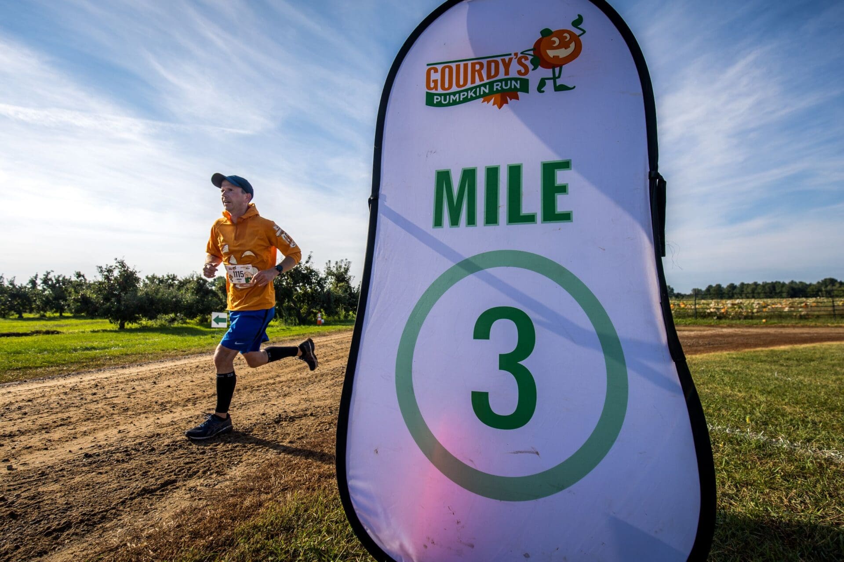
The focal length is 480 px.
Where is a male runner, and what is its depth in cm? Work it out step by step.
Position in the image: (245, 292)
Edges: (231, 429), (251, 186)
Apparent size = sqrt((251 - 231)**2 + (429 - 186)**2) = 244 px
Real size ~ 163.8 cm
Distance = focal length * real size / apparent size = 480 * 163.8 / 244 = 322.2 cm
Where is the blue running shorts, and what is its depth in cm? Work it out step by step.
Position in the image: (247, 329)
Edges: (223, 346), (274, 307)
Apparent size = sqrt((274 - 223)**2 + (346 - 307)**2) = 64 px
Real size ~ 43.3 cm
Distance = focal length * real size / apparent size = 480 * 43.3 / 64 = 324.8 cm
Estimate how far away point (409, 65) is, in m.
1.839
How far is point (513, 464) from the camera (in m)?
1.524
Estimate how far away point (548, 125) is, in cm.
164.9
